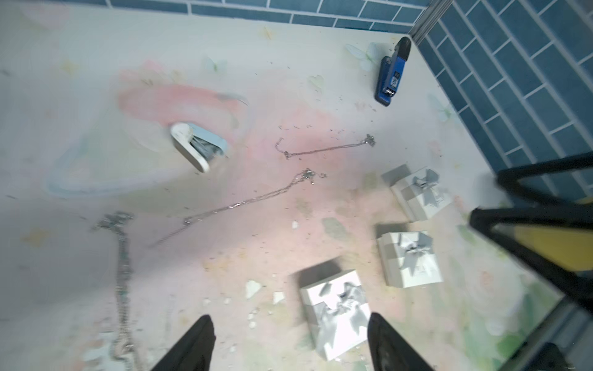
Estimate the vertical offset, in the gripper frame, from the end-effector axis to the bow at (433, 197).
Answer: The up/down move of the end effector in its own frame that lines it up with the bow at (433, 197) is 71 millimetres down.
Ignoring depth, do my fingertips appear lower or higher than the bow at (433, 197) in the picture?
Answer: The fingertips are lower in the picture.
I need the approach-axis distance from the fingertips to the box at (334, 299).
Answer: The axial distance from the jaws to the box at (334, 299) is 112 millimetres.
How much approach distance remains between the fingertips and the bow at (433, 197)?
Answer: The bow at (433, 197) lies ahead of the gripper tips, along the gripper axis, by 255 millimetres.
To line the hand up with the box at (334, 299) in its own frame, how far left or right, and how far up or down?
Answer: The alignment correction needed for the box at (334, 299) in the gripper's frame is 54 millimetres right and 128 millimetres down.
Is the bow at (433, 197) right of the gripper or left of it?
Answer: To line up with the bow at (433, 197), the gripper must shift right.
